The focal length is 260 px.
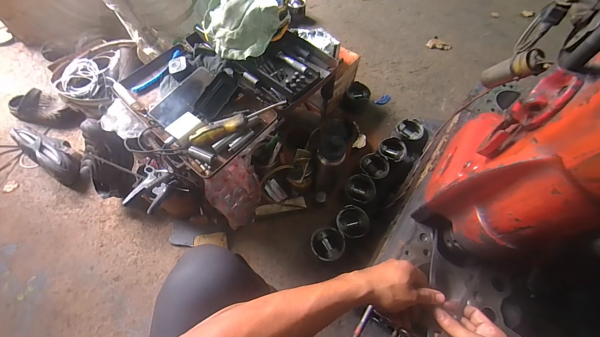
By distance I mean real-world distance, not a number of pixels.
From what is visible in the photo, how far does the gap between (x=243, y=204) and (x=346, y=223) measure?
0.992ft

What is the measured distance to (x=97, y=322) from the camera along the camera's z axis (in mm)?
680

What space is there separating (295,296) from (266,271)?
0.455m

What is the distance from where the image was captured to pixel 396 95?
108.7 cm

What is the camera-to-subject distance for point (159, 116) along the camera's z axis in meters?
0.545

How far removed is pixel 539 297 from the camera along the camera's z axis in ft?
2.079

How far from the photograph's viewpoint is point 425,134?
90.5cm

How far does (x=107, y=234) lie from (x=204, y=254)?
0.651 meters

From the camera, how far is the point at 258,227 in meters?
0.806

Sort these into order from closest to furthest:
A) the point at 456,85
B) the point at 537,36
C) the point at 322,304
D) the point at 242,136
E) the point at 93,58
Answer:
the point at 322,304, the point at 537,36, the point at 242,136, the point at 93,58, the point at 456,85

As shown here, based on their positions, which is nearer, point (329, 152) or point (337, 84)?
point (329, 152)

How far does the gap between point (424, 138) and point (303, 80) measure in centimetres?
55.2

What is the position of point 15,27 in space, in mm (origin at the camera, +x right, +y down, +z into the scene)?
(-1262, -624, 1135)

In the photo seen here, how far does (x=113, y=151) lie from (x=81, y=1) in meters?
1.026

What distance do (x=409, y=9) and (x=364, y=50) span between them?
435 millimetres

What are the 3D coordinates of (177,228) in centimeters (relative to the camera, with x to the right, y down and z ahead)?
(-37.8, 18.4, 79.0)

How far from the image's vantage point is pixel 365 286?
0.343 metres

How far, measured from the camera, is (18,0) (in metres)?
1.091

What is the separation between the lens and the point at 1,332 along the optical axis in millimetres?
672

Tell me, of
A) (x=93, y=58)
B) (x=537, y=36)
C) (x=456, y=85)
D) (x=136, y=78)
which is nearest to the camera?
(x=537, y=36)

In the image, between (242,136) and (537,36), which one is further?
(242,136)

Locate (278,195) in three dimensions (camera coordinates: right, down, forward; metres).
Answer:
(-0.069, 0.089, 0.837)

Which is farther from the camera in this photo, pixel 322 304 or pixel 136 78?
pixel 136 78
